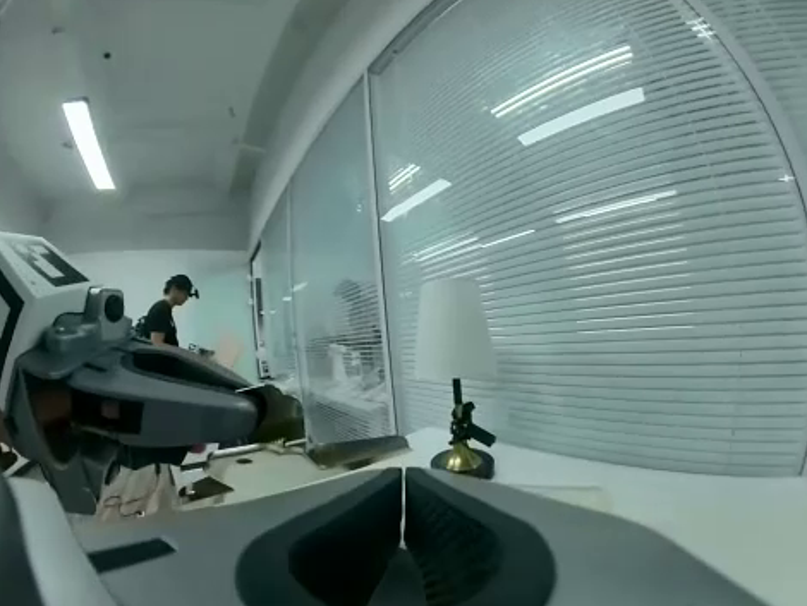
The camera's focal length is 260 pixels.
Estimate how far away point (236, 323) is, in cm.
325.8
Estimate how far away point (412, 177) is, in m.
0.786
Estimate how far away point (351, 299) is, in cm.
114.3
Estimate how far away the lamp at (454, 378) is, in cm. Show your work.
Physical size ~ 12.8 cm
Endpoints: (419, 378), (493, 378)
Apparent size = 493 - 419 = 74 px
Depth = focal length * physical size / apparent size = 260 * 12.8 / 74 = 45.0 cm
